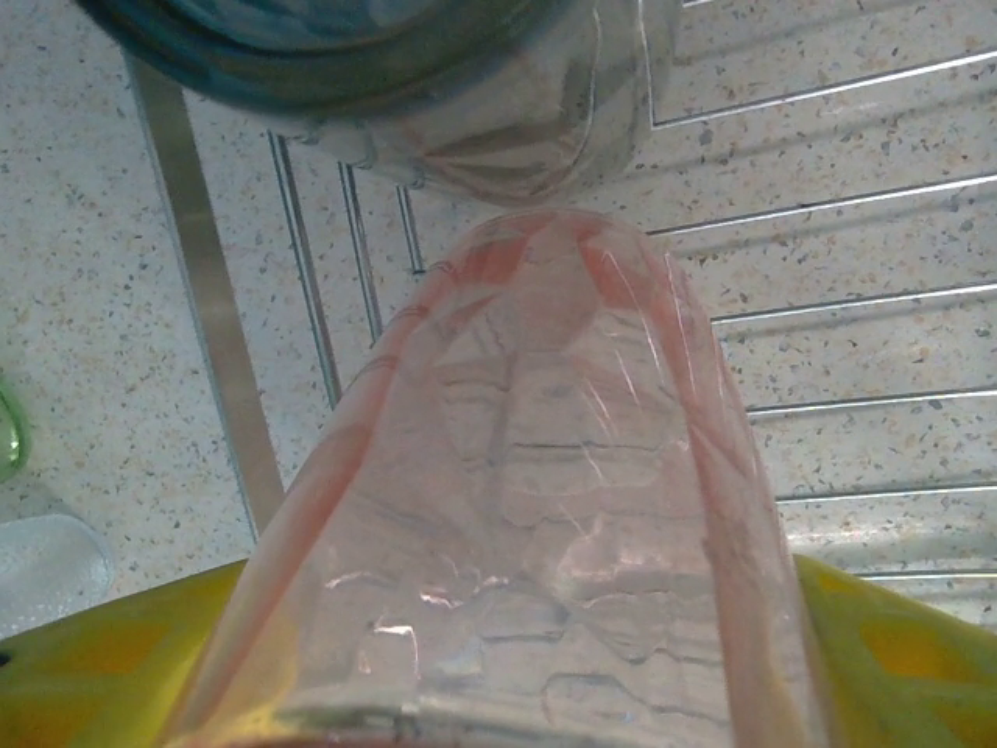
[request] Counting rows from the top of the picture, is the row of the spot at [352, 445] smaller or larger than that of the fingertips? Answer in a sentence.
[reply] The row number is smaller for the spot at [352, 445].
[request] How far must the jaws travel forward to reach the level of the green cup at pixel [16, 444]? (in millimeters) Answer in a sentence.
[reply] Moving straight along its axis, the tool tip reaches the level of the green cup at pixel [16, 444] after 151 millimeters.
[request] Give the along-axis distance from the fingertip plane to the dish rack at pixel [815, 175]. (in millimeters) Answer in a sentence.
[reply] Depth-wise, along the approach, the dish rack at pixel [815, 175] lies in front of the fingers by 135 millimeters.
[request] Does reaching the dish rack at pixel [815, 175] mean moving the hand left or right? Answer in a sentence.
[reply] In the photo, the dish rack at pixel [815, 175] is found to the right of the gripper.
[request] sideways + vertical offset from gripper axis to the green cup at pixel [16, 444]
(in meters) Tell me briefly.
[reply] Move the gripper 0.218 meters left and 0.076 meters down.
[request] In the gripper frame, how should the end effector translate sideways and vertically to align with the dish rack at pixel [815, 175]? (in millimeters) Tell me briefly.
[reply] Shift 98 millimeters right and 42 millimeters up.
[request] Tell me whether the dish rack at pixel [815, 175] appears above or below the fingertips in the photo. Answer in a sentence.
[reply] The dish rack at pixel [815, 175] appears above the fingertips in the photo.
